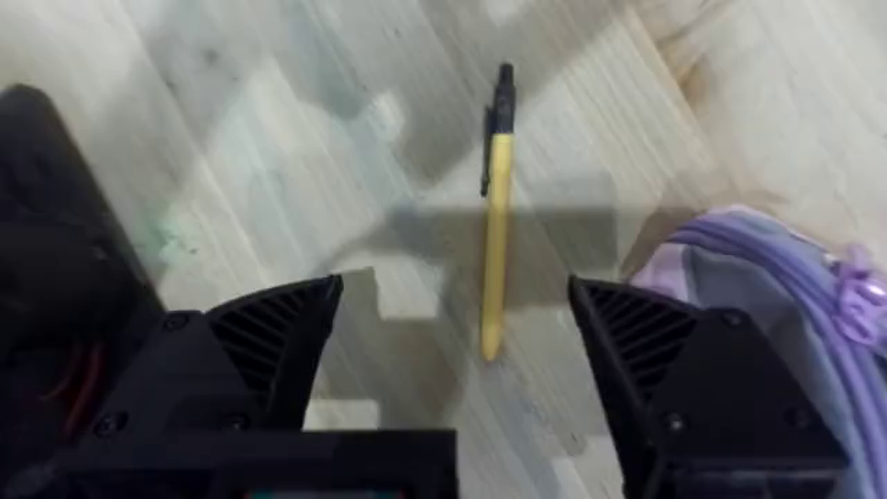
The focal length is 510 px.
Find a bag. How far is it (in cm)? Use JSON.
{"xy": [750, 290], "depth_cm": 19.0}
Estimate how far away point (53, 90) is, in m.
0.271
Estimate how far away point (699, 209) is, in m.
0.252
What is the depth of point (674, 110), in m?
0.252
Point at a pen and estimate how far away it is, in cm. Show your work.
Location: (494, 208)
Endpoints: (487, 359), (503, 63)
Span in the image = sqrt((503 - 487)**2 + (359 - 63)**2) = 296 px
Real span ~ 14.9 cm
Depth = focal length * real span / span in the image = 510 * 14.9 / 296 = 25.7 cm
